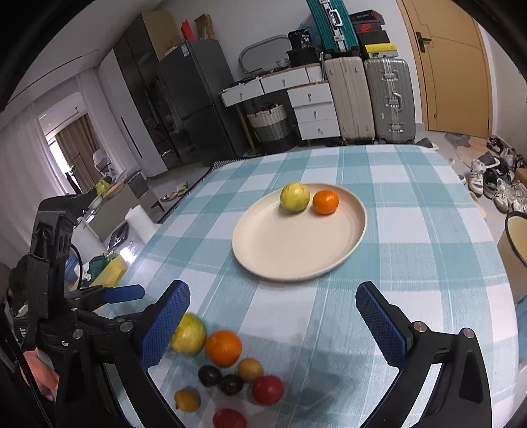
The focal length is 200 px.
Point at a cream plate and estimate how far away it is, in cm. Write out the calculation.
Pixel: (279, 244)
Edges: (232, 246), (366, 219)
Apparent size = sqrt((366 - 232)**2 + (246 - 219)**2) = 137 px
Actual size ~ 18.9 cm
Distance = focal length * actual size / apparent size = 200 * 18.9 / 137 = 27.6 cm
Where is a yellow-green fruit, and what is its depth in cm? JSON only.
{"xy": [189, 337], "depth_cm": 17.9}
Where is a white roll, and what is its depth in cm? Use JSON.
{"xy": [145, 227], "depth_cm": 56.6}
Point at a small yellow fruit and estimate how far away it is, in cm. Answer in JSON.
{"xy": [249, 367], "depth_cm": 15.3}
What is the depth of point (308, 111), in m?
1.41
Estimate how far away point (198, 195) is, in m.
0.52
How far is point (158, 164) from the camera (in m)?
2.55
